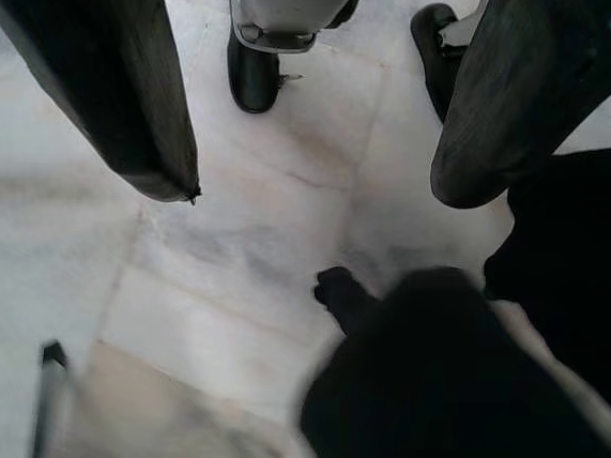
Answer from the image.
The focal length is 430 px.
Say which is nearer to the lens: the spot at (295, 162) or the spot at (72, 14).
the spot at (72, 14)
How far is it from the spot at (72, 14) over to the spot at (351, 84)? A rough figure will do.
~24 inches
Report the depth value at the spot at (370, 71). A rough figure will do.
~25 inches
